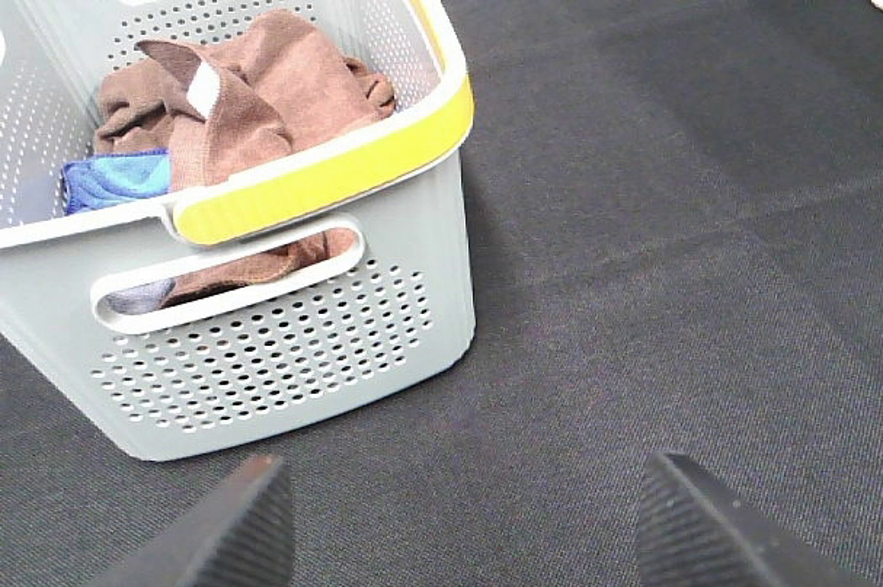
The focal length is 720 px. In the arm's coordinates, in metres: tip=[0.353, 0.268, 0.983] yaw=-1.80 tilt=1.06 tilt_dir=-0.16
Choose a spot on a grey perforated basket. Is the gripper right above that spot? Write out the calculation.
Grey perforated basket: pixel (293, 365)
Where the gripper would land: below the picture
Error right in the picture ~ -0.111 m
Error up in the picture ~ 0.173 m
Picture right, in the arm's axes = (cos(yaw), sin(yaw)) = (cos(-1.80), sin(-1.80)) = (-0.227, -0.974)
Picture up, in the arm's axes = (-sin(yaw), cos(yaw)) = (0.974, -0.227)
Move = error right * picture right + error up * picture up = -0.111 * (-0.227, -0.974) + 0.173 * (0.974, -0.227) = (0.194, 0.069) m
Target = tip + move = (0.353, 0.268) + (0.194, 0.069) = (0.547, 0.337) m
Length of the move = sqrt(0.194**2 + 0.069**2) = 0.206 m
Lined up (within 0.02 m)? 0.206 >= 0.02, so no
